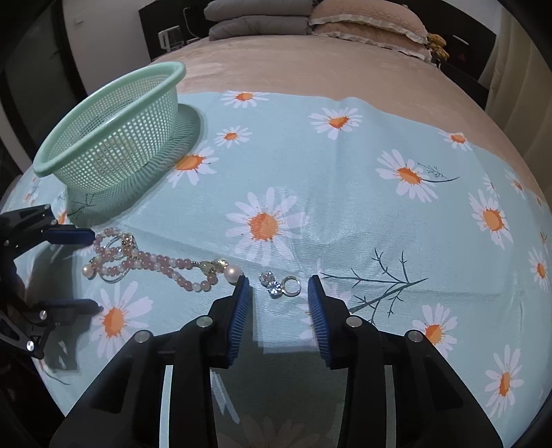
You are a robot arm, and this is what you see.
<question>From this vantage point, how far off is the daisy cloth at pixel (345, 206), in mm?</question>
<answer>144</answer>
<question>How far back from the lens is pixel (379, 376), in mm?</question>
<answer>48</answer>
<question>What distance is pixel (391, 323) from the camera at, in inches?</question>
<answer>4</answer>
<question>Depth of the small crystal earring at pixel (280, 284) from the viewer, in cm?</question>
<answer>13</answer>
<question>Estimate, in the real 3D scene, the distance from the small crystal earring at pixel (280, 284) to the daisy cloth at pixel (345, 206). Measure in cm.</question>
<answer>7</answer>
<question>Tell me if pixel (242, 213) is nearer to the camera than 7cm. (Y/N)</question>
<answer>N</answer>
